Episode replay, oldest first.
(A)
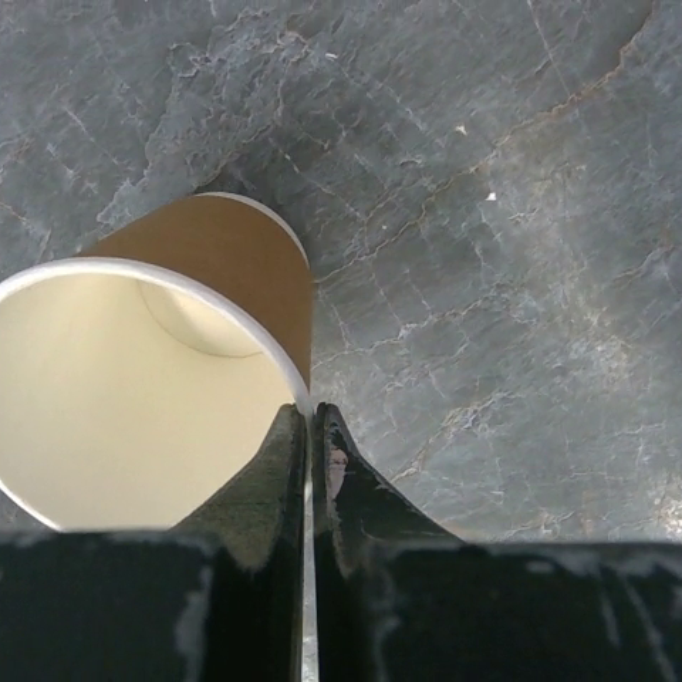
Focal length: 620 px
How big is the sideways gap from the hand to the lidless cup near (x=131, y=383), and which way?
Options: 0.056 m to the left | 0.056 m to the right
0.056 m to the left
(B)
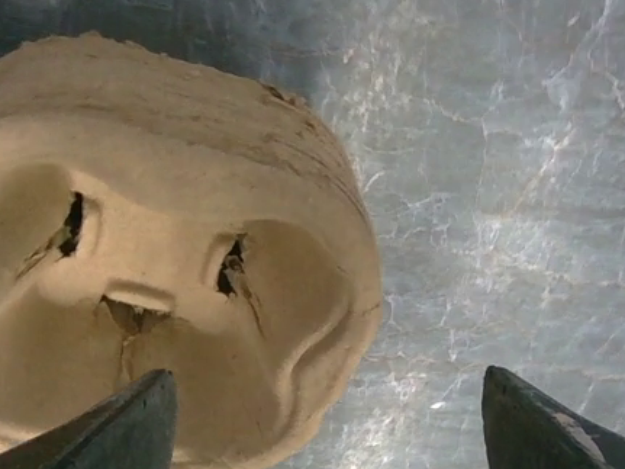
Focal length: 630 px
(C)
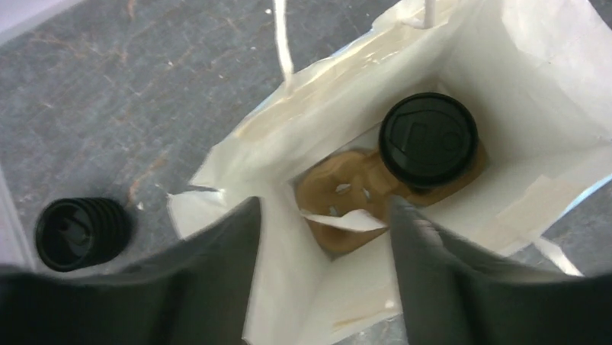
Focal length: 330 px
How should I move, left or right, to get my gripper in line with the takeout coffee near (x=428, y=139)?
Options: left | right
right
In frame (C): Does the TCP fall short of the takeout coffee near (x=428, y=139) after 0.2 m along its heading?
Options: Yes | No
No
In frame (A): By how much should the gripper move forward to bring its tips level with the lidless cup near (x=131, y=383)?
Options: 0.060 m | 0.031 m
0.031 m
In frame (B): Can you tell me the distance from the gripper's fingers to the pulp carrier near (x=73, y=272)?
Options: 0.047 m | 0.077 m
0.077 m
